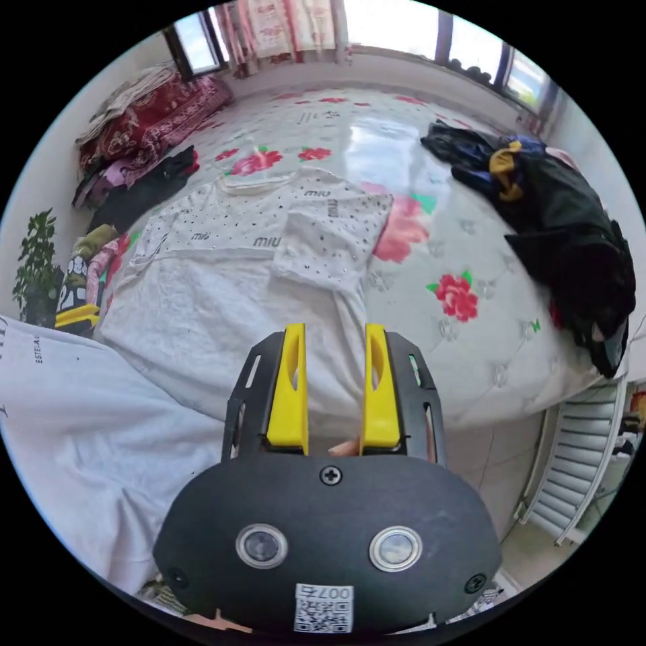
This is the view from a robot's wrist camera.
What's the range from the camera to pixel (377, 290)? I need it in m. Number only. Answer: 0.243
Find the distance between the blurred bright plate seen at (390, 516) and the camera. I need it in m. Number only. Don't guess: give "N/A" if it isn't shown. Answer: N/A
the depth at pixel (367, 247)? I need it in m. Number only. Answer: 0.252
